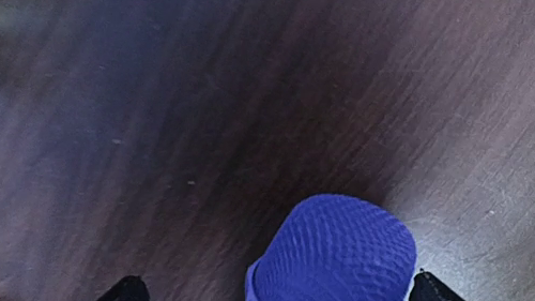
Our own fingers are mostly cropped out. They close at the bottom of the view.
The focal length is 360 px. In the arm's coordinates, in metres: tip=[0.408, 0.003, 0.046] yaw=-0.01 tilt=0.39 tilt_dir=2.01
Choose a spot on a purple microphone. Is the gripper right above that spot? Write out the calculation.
Purple microphone: pixel (326, 288)
Going straight down, the gripper lands at: (277, 298)
Offset right in the picture ≈ 0.014 m
Offset up in the picture ≈ 0.007 m
Picture right, in the arm's axes = (cos(yaw), sin(yaw)) = (cos(-0.01), sin(-0.01)) = (1.000, -0.010)
Picture up, in the arm's axes = (-sin(yaw), cos(yaw)) = (0.010, 1.000)
Move = offset right × picture right + offset up × picture up = 0.014 × (1.000, -0.010) + 0.007 × (0.010, 1.000) = (0.014, 0.007) m
Goal = tip + move = (0.408, 0.003) + (0.014, 0.007) = (0.422, 0.010) m
Length of the move = √(0.014² + 0.007²) = 0.016 m
Lined up (within 0.02 m)? 0.016 < 0.02, so yes
